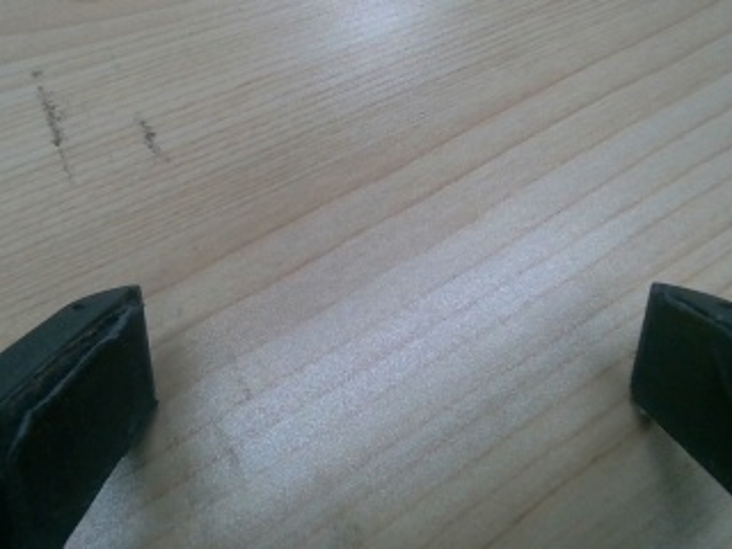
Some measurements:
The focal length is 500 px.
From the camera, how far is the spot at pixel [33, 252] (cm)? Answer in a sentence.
Along the camera's viewing axis, the spot at pixel [33, 252] is 10.8 cm out.
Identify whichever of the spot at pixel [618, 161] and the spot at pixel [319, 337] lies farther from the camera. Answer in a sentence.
Between the spot at pixel [618, 161] and the spot at pixel [319, 337], the greater distance from the camera belongs to the spot at pixel [618, 161].
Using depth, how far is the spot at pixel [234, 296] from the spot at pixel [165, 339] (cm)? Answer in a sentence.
Measured in 3D, the distance from the spot at pixel [234, 296] to the spot at pixel [165, 339] is 1.7 cm.
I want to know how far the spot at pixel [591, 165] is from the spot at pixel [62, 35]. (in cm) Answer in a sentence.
The segment joining the spot at pixel [591, 165] and the spot at pixel [62, 35] has a length of 15.0 cm.
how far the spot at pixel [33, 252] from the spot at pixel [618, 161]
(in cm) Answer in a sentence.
The distance separating the spot at pixel [33, 252] and the spot at pixel [618, 161] is roughly 14.1 cm.
